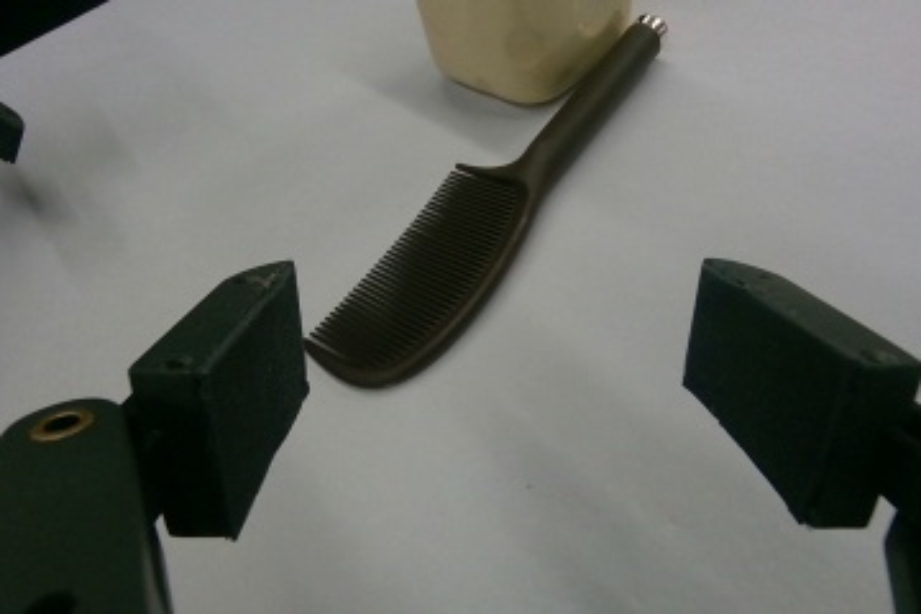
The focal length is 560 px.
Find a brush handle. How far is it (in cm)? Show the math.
Position in the image: (553, 149)
Opposite edges: (573, 90), (604, 117)
Span in the image = sqrt((604 - 573)^2 + (117 - 90)^2) = 41 px
Real span ≈ 1.8 cm
Distance = focal length * real span / span in the image = 560 * 1.8 / 41 = 24.6 cm
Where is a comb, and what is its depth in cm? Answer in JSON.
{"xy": [415, 303], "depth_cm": 21.3}
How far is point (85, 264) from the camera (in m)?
0.269
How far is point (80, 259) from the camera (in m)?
0.272
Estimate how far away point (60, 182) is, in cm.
31.5
